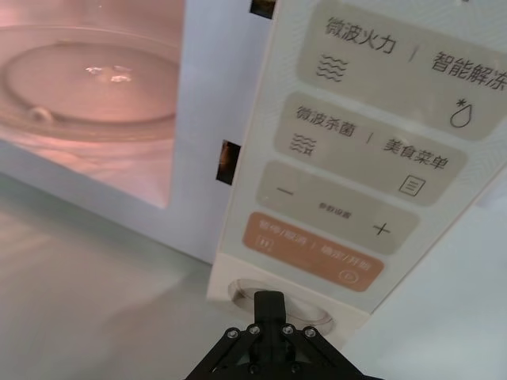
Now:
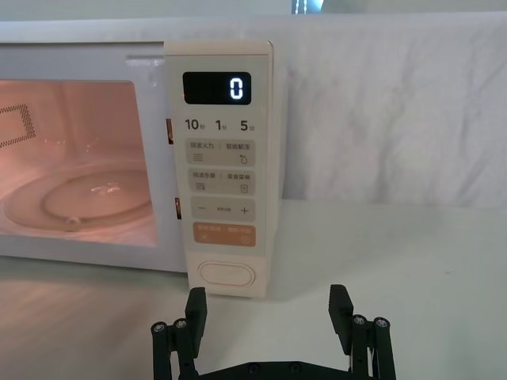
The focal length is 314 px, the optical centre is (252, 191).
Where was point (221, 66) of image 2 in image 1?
out of view
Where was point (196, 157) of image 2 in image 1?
[325, 66]
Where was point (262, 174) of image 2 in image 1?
[485, 169]
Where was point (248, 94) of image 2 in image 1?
out of view
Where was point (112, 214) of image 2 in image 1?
[107, 121]
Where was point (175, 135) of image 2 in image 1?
out of view
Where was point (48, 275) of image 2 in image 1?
out of view
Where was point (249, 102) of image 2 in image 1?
out of view
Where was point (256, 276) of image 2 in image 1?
[333, 330]
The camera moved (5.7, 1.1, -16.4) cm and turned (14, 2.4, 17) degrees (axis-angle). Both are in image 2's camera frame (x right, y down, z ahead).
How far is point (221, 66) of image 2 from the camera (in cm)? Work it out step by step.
Match in image 1: out of view, so can't triangulate
Depth ≈ 23.0 cm
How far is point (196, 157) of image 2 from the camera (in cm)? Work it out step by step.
Match in image 1: (325, 66)
Lens distortion: small
Corrected for the turn = (325, 66) rotated by (-14, -2.4, -17) degrees = (281, 136)
Shift in x = 281 − 196 = 85 px
Pixels from centre = 281 − 252 = 29 px
Depth = (focal length × move right − pixels from centre × move ahead) / shift = (314 × 5.7 − 29 × (-16.4)) / 85 = (1789.8 − (-475.6)) / 85 = 2265.4 / 85 = 26.7 cm
